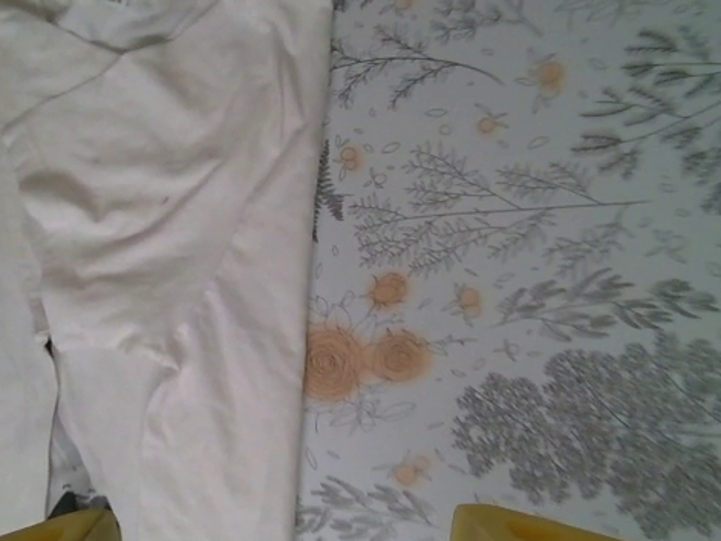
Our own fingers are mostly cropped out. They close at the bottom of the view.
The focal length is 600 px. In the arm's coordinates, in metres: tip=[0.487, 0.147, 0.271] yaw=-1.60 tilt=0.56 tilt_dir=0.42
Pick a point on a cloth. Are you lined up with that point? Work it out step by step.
Cloth: pixel (130, 126)
Spot straight below the gripper: (396, 392)
Error right in the image ≈ -0.166 m
Error up in the image ≈ 0.173 m
Image right, in the arm's axes = (cos(yaw), sin(yaw)) = (cos(-1.60), sin(-1.60)) = (-0.029, -1.000)
Image up, in the arm's axes = (-sin(yaw), cos(yaw)) = (1.000, -0.029)
Move = error right · image right + error up · image up = -0.166 · (-0.029, -1.000) + 0.173 · (1.000, -0.029) = (0.178, 0.161) m
New position = tip + move = (0.487, 0.147) + (0.178, 0.161) = (0.665, 0.308) m
Length of the move = √(0.178² + 0.161²) = 0.240 m
Lined up (within 0.02 m)? 0.240 ≥ 0.02, so no
